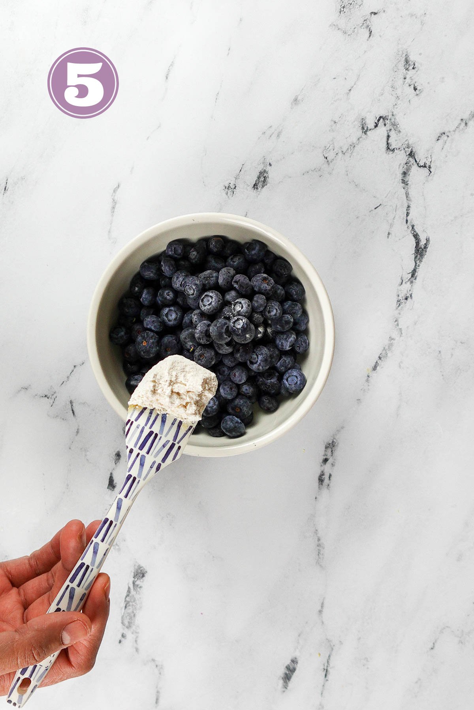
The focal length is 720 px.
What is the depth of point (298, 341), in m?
0.454
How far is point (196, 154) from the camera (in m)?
0.514
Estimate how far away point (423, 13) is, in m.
0.519
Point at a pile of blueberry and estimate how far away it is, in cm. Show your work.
Pixel: (218, 324)
Opposite edges: (137, 272), (305, 381)
Apparent span = sqrt((305 - 137)^2 + (381 - 272)^2) = 200 px
Real span: about 12.6 cm
Distance from the camera = focal length * real span / apparent span = 720 * 12.6 / 200 = 45.4 cm
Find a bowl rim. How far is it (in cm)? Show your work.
Pixel: (274, 238)
Opposite edges: (114, 257), (319, 393)
Apparent span = sqrt((319 - 114)^2 + (393 - 257)^2) = 246 px
Real span: about 15.0 cm
Distance from the camera = focal length * real span / apparent span = 720 * 15.0 / 246 = 43.9 cm
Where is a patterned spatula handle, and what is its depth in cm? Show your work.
Pixel: (141, 469)
Opposite edges: (15, 706), (166, 416)
Apparent span = sqrt((166 - 15)^2 + (706 - 416)^2) = 327 px
Real span: about 19.0 cm
Distance from the camera = focal length * real span / apparent span = 720 * 19.0 / 327 = 41.8 cm
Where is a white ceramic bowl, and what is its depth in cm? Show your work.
Pixel: (194, 231)
Opposite edges: (104, 272), (324, 380)
Apparent span = sqrt((324 - 104)^2 + (380 - 272)^2) = 245 px
Real span: about 15.2 cm
Distance from the camera = focal length * real span / apparent span = 720 * 15.2 / 245 = 44.7 cm
